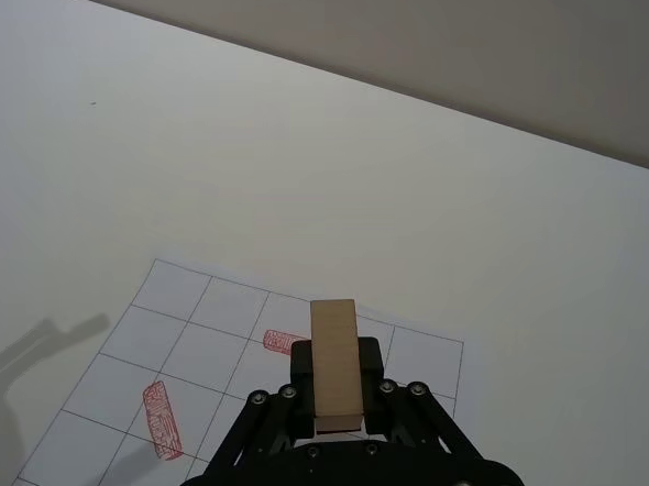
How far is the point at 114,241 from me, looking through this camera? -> It's 11 in away.
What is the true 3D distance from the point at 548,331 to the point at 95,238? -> They're about 12 in apart.
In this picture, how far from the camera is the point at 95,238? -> 11 in or so.
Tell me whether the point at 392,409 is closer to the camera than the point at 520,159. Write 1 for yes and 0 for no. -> 1
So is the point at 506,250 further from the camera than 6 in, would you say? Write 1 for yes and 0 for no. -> 1
